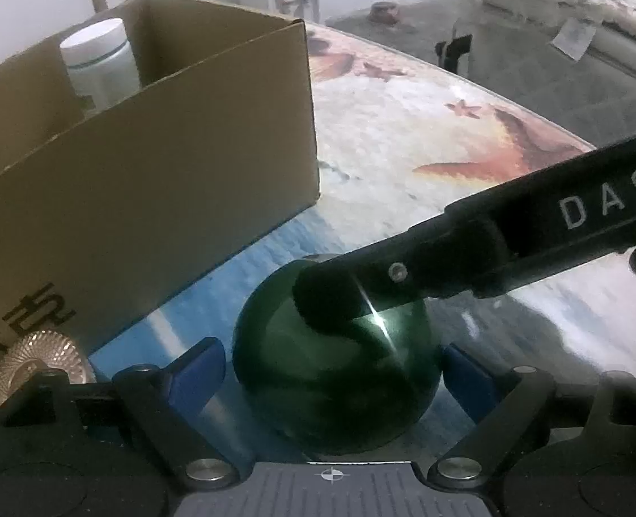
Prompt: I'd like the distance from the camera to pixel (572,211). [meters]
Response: 0.068 meters.

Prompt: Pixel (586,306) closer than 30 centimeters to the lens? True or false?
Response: True.

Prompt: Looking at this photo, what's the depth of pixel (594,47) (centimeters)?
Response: 43.9 centimeters.

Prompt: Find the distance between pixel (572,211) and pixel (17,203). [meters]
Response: 0.168 meters.

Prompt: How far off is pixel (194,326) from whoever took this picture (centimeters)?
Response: 20.2 centimeters.

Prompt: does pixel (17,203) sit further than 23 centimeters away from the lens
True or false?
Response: False.

